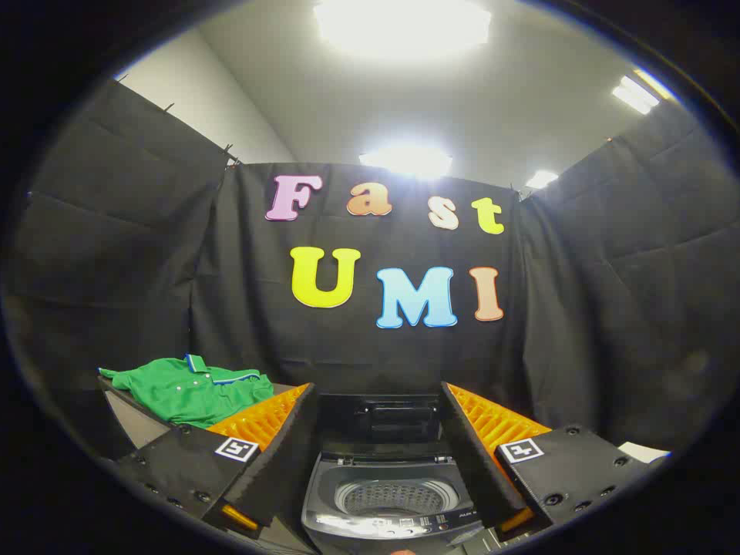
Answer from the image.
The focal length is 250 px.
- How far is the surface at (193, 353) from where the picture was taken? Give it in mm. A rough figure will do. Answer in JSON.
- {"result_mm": 911}
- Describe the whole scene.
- A wide-angle view shows a two-jawed gripper with orange ribbed pads facing a dark top-loading washing machine. A green collared shirt lies to the left, and black curtains surround the area. Colourful letters on the back curtain spell "Fast UMI" beneath bright ceiling lights.
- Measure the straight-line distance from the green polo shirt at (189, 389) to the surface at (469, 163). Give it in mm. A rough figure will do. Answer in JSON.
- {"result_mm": 3305}
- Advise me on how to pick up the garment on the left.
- Pinch a thick fold of the fabric gently and lift it slowly so that it doesn't slip or snag.
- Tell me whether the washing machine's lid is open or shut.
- The washing machine's lid is open.
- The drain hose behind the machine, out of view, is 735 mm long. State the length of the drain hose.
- The drain hose is 735 mm long.
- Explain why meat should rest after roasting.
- Resting lets the juices settle back through the meat, so less is lost when it is carved.
